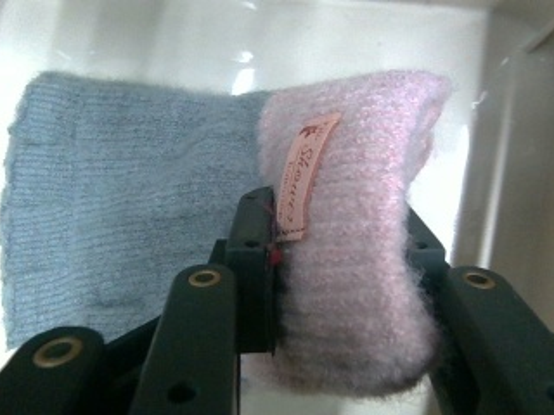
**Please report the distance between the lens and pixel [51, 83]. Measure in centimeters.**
Roughly 15.2 cm.

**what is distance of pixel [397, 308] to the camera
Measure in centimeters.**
Roughly 7.0 cm.

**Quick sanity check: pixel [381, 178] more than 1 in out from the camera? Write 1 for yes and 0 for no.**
1

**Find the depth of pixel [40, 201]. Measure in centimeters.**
Maybe 12.8 cm.

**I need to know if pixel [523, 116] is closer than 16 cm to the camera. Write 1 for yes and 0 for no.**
1

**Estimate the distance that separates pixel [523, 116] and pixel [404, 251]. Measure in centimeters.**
It's about 9.1 cm.

